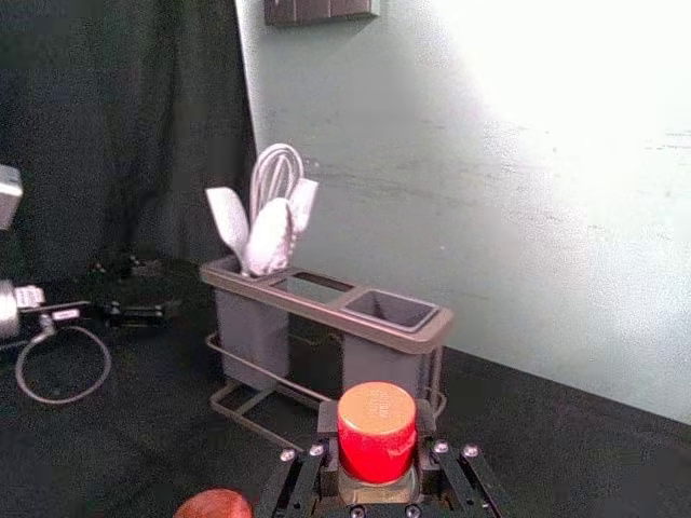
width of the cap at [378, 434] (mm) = 25
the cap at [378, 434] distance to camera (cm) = 12.9
